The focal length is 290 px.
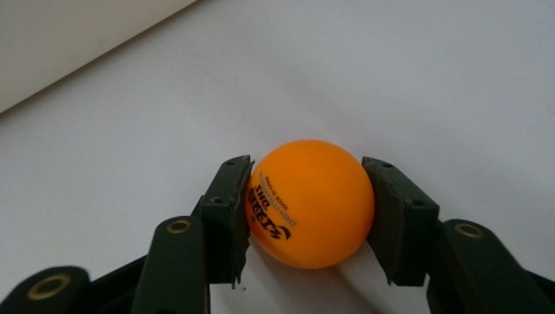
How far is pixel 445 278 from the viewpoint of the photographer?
6.1 centimetres

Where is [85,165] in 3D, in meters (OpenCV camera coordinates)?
(-0.084, 0.004, 0.124)

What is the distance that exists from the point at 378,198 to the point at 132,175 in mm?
99

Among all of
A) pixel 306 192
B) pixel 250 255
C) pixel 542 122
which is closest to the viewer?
pixel 306 192

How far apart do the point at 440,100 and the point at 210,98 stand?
0.109 m

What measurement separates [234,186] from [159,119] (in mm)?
79

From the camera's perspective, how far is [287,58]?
0.147 metres

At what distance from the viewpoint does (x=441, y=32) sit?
0.152 m

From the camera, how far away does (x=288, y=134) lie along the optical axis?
0.127 m

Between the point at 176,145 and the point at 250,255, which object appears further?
the point at 176,145

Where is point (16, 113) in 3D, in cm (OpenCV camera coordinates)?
(-12.7, -2.1, 13.8)

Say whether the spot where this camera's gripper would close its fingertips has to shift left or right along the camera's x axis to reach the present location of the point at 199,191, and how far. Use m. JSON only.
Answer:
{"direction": "left", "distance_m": 0.040}

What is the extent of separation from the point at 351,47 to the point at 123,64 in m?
0.120

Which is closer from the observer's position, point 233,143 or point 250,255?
point 250,255

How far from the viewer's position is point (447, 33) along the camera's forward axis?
0.152 metres

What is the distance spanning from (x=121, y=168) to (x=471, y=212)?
14.4cm

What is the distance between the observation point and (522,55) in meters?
0.143

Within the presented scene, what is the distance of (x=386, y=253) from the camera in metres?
0.072

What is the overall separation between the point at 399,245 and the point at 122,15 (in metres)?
0.149

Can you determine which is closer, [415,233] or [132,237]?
[415,233]

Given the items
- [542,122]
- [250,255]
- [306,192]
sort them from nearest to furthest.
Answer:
[306,192], [250,255], [542,122]

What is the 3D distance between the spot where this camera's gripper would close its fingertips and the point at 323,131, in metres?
0.026

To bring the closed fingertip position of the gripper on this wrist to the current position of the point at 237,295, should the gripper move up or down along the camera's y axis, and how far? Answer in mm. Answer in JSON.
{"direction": "down", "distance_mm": 42}

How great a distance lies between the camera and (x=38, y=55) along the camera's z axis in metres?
0.120

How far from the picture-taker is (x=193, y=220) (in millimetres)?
64

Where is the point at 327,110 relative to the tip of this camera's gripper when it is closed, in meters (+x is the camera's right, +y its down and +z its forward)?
(0.015, -0.028, 0.020)

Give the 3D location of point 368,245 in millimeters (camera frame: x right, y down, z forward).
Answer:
(34, 33, 104)
